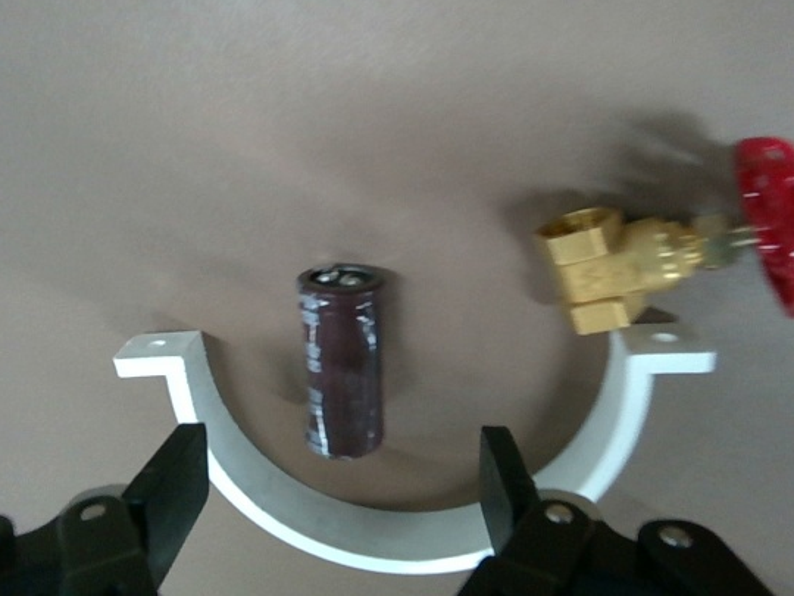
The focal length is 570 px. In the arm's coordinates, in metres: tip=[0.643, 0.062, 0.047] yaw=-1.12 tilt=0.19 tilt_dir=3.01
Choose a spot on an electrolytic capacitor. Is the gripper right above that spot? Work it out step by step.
Electrolytic capacitor: at (340, 359)
Where the gripper would land: (356, 414)
Error right in the picture: about -0.005 m
Error up in the picture: about 0.020 m
Picture right, in the arm's axes = (cos(yaw), sin(yaw)) = (cos(-1.12), sin(-1.12)) = (0.436, -0.900)
Picture up, in the arm's axes = (-sin(yaw), cos(yaw)) = (0.900, 0.436)
Move = error right * picture right + error up * picture up = -0.005 * (0.436, -0.900) + 0.020 * (0.900, 0.436) = (0.016, 0.013) m
Goal = tip + move = (0.643, 0.062) + (0.016, 0.013) = (0.659, 0.075) m
Length of the move = sqrt(0.016^2 + 0.013^2) = 0.021 m
Lined up (within 0.02 m)? 0.021 >= 0.02, so no
